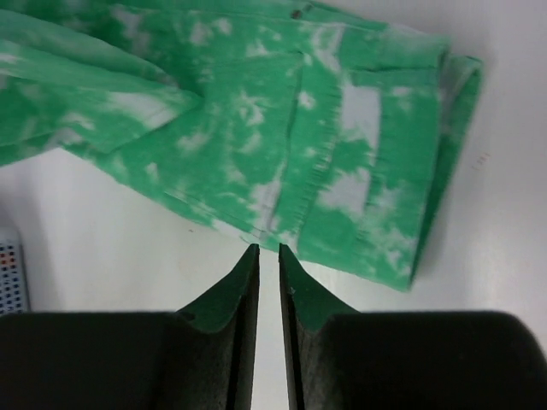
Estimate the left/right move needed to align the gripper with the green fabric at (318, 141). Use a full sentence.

The side offset from the fingertips to the green fabric at (318, 141) works out to 4.1 centimetres to the right.

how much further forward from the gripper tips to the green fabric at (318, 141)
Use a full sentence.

Only counting the approach direction, the green fabric at (318, 141) is forward of the fingertip plane by 13.9 centimetres.

